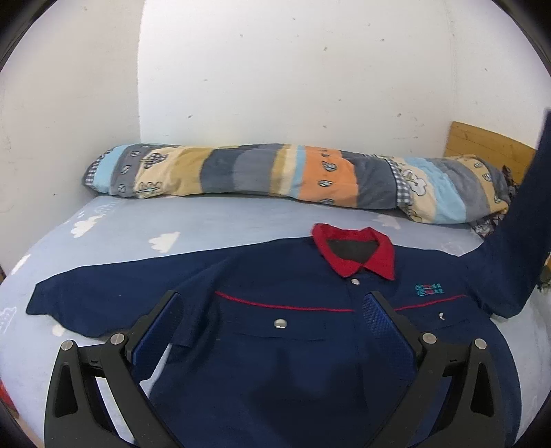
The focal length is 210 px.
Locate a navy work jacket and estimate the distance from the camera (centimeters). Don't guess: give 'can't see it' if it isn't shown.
(293, 344), 24.6 centimeters
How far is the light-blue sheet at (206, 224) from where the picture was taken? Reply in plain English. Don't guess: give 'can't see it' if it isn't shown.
About 51.9 centimeters.
